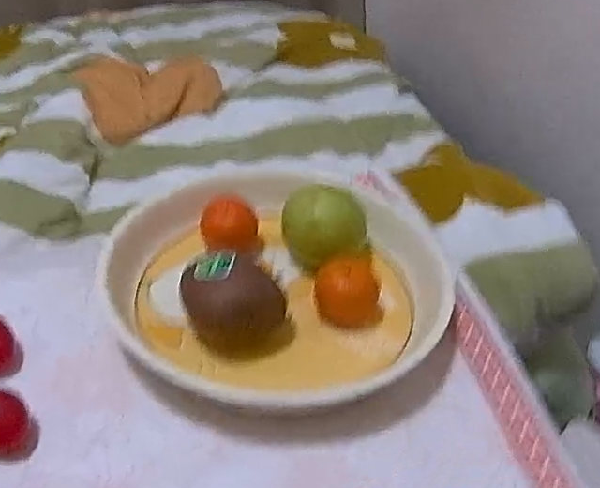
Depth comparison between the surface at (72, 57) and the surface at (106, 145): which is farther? The surface at (72, 57).
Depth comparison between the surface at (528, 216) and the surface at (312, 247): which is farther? The surface at (528, 216).
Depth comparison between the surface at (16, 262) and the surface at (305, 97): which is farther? The surface at (305, 97).
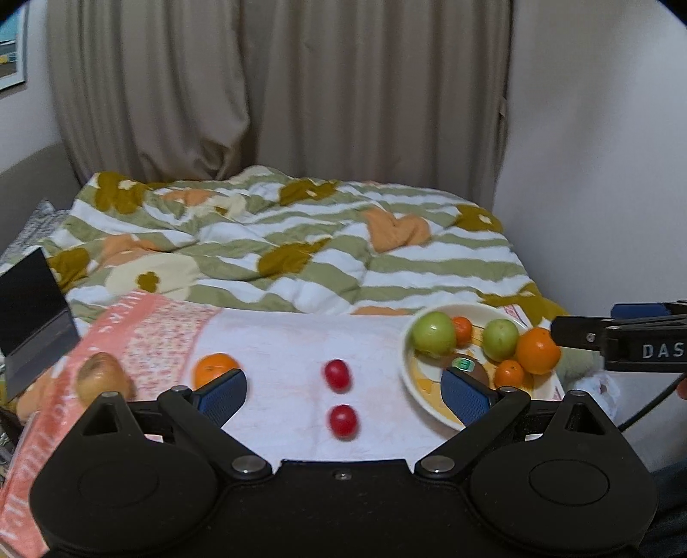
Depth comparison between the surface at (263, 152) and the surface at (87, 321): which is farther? The surface at (263, 152).
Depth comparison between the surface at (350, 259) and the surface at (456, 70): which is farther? The surface at (456, 70).
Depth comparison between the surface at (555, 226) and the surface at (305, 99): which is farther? The surface at (305, 99).
